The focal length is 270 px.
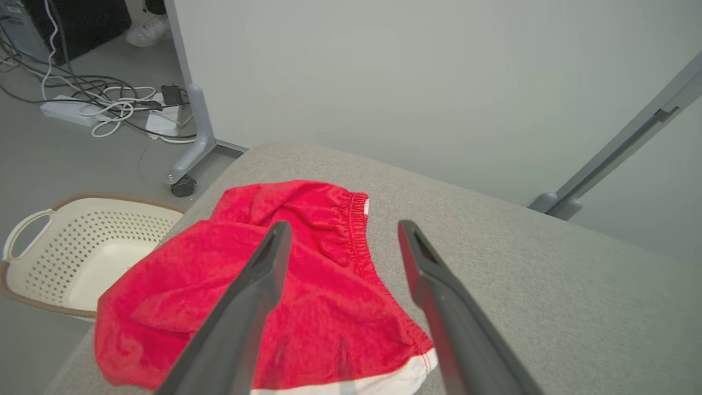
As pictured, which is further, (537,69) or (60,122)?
(60,122)

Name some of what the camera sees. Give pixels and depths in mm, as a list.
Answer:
- cream perforated basket (83, 241): 573 mm
- wheeled frame leg (192, 148): 774 mm
- cloth (323, 306): 229 mm

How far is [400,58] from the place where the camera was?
1.735 feet

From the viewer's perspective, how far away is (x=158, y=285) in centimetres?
22.1

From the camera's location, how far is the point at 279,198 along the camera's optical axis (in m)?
0.293

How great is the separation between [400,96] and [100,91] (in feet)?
4.114

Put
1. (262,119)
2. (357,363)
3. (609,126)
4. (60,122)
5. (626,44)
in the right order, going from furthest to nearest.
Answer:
1. (60,122)
2. (262,119)
3. (609,126)
4. (626,44)
5. (357,363)

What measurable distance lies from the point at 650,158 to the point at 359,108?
0.639 meters

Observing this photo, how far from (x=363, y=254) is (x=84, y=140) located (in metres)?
1.129

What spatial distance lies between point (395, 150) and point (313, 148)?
12.06 inches

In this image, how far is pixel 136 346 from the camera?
0.198 meters

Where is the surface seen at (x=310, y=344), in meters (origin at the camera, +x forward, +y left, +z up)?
(0.216, 0.033, -0.110)

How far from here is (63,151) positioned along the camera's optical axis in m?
0.828

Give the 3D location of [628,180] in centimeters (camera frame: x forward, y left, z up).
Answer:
(58.8, -63.5, 6.7)

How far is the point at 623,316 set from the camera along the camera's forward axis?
0.295m

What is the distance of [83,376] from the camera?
204 mm

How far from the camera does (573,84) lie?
1.578 ft
